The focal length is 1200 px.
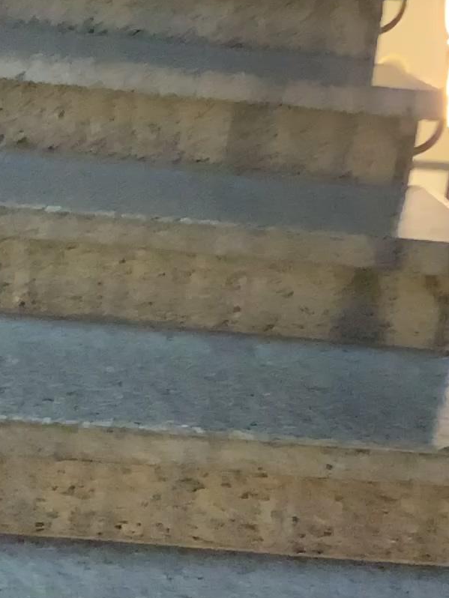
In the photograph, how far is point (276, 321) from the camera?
1.70 meters

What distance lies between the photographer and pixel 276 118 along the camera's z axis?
189cm

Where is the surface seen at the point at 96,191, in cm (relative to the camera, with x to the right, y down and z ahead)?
(-18, -15, 172)

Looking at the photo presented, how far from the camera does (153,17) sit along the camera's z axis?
2093mm

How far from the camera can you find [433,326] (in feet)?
5.73

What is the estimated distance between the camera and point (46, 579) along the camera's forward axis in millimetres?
1365

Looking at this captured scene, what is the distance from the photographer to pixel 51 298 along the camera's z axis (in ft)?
5.40

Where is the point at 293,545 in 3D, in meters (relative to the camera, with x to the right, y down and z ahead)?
(0.08, 0.29, 1.49)

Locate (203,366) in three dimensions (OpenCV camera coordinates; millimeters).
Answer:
(-27, 84, 1548)

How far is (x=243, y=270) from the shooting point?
65.4 inches

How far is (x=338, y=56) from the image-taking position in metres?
2.14

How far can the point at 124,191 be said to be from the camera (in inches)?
68.5
